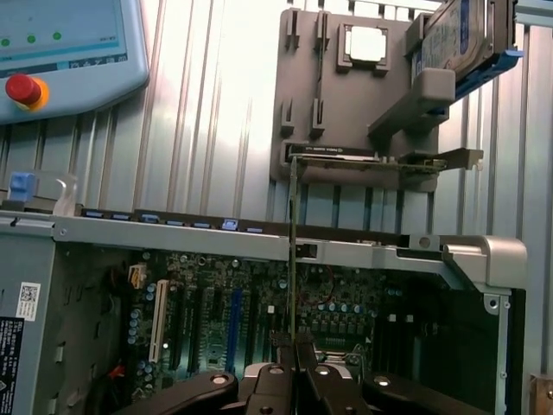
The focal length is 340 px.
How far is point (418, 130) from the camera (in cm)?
41.9
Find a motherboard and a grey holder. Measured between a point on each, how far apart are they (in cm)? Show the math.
Motherboard: at (204, 313), depth ~ 38.0 cm
Grey holder: at (348, 104), depth ~ 41.5 cm
Offset across the image ~ 29.8 cm
Depth offset = 41.5 - 38.0 = 3.5 cm
Straight-line distance = sqrt(offset across the image**2 + depth offset**2) = sqrt(29.8**2 + 3.5**2) = 30.0 cm
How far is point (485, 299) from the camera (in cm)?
25.1
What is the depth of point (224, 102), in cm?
41.6
